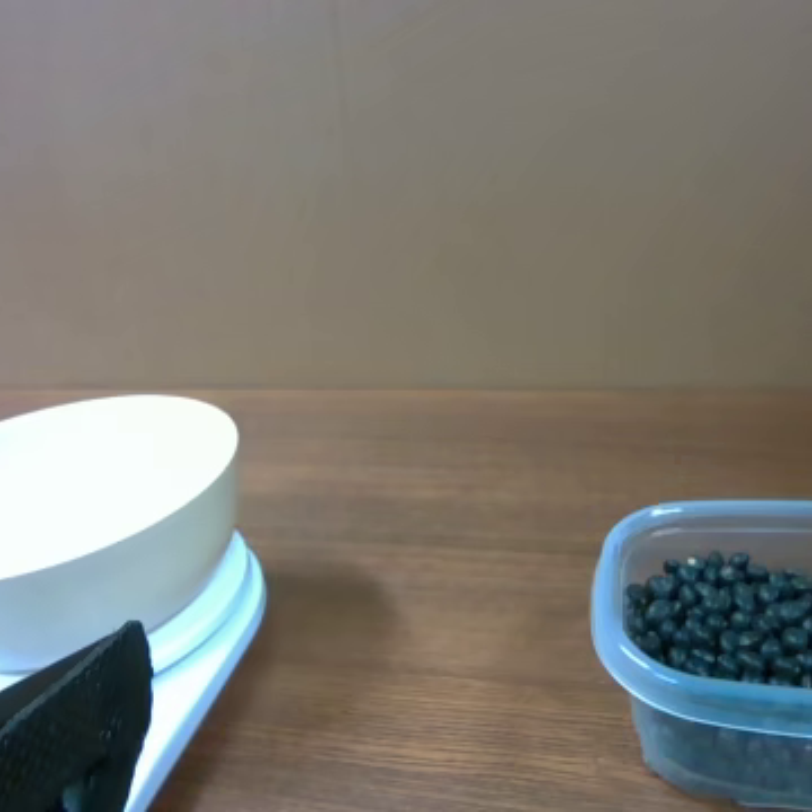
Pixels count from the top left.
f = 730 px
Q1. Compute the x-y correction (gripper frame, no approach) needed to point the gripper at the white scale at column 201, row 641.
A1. left: 14.2 cm / down: 16.9 cm

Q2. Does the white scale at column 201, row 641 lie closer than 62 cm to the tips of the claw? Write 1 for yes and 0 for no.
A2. 1

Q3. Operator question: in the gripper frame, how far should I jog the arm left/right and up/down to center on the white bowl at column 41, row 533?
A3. left: 25.2 cm / down: 15.4 cm

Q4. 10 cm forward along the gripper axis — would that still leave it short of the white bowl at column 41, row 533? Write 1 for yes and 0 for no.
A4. 1

